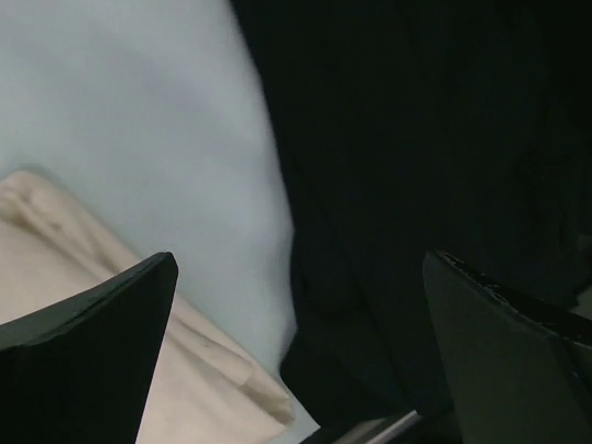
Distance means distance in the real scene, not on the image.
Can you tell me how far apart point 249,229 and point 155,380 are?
4.37 inches

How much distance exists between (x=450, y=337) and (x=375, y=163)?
0.12 m

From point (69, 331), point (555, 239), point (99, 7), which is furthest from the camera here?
point (555, 239)

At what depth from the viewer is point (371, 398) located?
0.29 meters

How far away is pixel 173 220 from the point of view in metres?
0.25

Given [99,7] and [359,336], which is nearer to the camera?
[99,7]

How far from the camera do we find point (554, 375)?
7.4 centimetres

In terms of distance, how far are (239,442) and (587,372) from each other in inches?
10.05

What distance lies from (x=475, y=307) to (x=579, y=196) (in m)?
0.17

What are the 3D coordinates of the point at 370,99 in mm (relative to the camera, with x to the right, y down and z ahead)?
(37, -61, 213)

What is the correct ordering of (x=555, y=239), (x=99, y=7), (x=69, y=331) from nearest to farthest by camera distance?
(x=69, y=331), (x=99, y=7), (x=555, y=239)

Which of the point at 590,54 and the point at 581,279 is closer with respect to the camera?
the point at 590,54

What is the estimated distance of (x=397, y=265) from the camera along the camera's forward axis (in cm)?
24.8

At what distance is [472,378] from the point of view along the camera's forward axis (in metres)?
0.11

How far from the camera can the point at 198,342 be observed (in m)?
0.26

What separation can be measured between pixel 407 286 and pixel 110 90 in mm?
194

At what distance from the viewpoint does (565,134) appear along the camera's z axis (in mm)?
221

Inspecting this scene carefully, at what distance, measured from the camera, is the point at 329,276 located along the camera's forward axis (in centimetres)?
25.2

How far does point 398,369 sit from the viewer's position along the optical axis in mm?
269

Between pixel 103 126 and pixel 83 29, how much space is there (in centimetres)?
4.7

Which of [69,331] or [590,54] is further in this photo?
[590,54]

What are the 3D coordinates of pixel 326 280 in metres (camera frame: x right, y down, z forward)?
(0.018, 0.034, 0.253)

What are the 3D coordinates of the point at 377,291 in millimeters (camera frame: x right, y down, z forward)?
(49, 41, 255)
